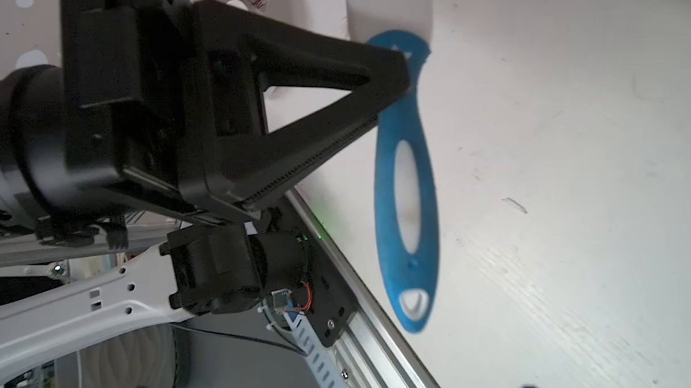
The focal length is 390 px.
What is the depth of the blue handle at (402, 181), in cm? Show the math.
Actual size ~ 2.1 cm
Opposite edges: (375, 183), (433, 180)
Size in pixels = sqrt((433 - 375)**2 + (183 - 180)**2) = 58 px
Distance from the camera = focal length * actual size / size in pixels = 390 * 2.1 / 58 = 14.1 cm
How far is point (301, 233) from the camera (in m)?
0.451
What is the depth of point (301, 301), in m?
0.448
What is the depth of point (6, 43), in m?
0.433
